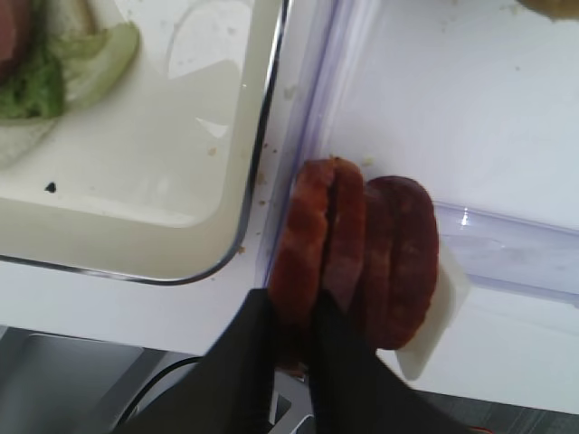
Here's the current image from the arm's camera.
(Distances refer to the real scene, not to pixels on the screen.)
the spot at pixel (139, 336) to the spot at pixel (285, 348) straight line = 0.130 m
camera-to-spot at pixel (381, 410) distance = 0.067 m
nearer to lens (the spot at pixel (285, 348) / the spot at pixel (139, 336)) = the spot at pixel (285, 348)
